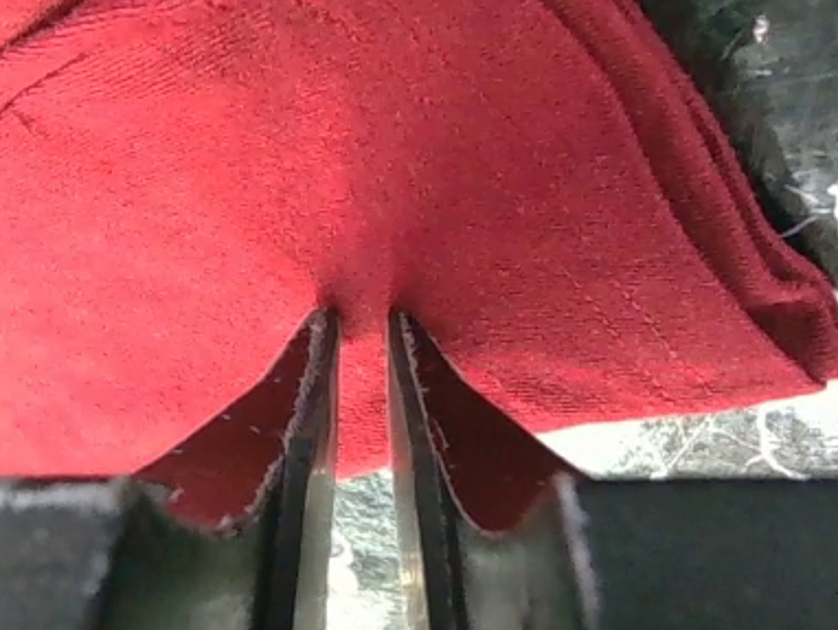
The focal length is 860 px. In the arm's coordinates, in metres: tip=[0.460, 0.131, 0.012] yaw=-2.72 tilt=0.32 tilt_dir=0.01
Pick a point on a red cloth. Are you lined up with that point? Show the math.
Red cloth: pixel (130, 29)
Going straight down, the gripper lands at: (360, 332)
Gap right in the picture: about -0.027 m
Gap up in the picture: about 0.060 m
Picture right, in the arm's axes = (cos(yaw), sin(yaw)) = (cos(-2.72), sin(-2.72)) = (-0.912, -0.409)
Picture up, in the arm's axes = (-sin(yaw), cos(yaw)) = (0.409, -0.912)
Move = gap right * picture right + gap up * picture up = -0.027 * (-0.912, -0.409) + 0.060 * (0.409, -0.912) = (0.049, -0.044) m
Target = tip + move = (0.460, 0.131) + (0.049, -0.044) = (0.509, 0.087) m
Length of the move = sqrt(0.049^2 + (-0.044)^2) = 0.066 m
Lined up (within 0.02 m)? 0.066 >= 0.02, so no
